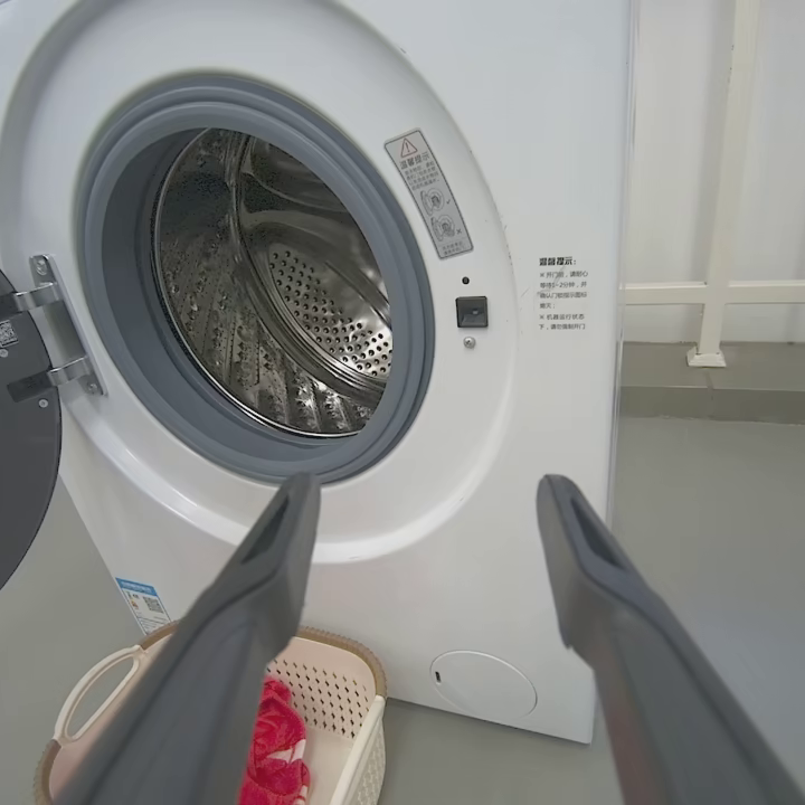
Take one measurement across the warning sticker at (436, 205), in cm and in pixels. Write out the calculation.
Real size: about 8.1 cm
Edge pixels: (401, 136), (460, 253)
Size in pixels = sqrt((460 - 401)^2 + (253 - 136)^2) = 131 px
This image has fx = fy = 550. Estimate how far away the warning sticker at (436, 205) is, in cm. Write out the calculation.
Distance = focal length * real size / size in pixels = 550 * 8.1 / 131 = 34.0 cm
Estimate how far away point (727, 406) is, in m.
1.015
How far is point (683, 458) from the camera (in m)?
0.952
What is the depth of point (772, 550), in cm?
74.3
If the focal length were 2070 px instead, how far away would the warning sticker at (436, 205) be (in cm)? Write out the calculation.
Distance = focal length * real size / size in pixels = 2070 * 8.1 / 131 = 128.0 cm
